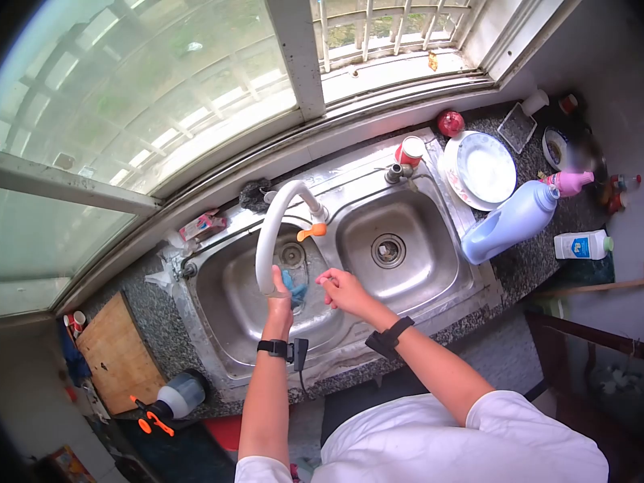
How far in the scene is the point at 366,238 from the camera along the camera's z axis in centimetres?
77.1

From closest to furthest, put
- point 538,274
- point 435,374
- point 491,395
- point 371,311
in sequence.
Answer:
1. point 491,395
2. point 435,374
3. point 371,311
4. point 538,274

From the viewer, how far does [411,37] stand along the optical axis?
0.53 meters

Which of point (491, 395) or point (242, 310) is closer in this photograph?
point (491, 395)

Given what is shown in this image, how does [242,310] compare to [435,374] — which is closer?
[435,374]

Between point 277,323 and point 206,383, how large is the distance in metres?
0.41

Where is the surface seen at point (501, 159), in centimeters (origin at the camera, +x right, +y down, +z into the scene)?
(49.9, -23.5, 53.2)

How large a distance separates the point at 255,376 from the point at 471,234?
22.04 inches

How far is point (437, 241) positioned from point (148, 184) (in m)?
0.89

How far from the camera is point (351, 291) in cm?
46.2

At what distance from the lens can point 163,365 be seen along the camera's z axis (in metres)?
0.63

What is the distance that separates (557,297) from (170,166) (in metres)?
1.93

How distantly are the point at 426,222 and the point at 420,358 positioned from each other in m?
0.45

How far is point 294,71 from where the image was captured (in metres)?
0.35

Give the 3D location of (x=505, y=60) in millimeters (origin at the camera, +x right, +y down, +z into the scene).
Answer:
(480, -494, 386)

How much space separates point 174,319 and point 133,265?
24.1 cm

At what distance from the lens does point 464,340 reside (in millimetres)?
1264

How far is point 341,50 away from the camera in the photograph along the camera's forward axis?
0.53 meters

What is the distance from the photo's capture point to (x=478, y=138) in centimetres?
54.1

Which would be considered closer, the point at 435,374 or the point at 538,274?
the point at 435,374

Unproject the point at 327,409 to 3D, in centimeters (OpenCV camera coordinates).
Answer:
(1.1, 50.5, 62.4)

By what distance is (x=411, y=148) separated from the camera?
514 mm

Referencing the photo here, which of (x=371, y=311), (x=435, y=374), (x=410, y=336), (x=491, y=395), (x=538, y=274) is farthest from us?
(x=538, y=274)
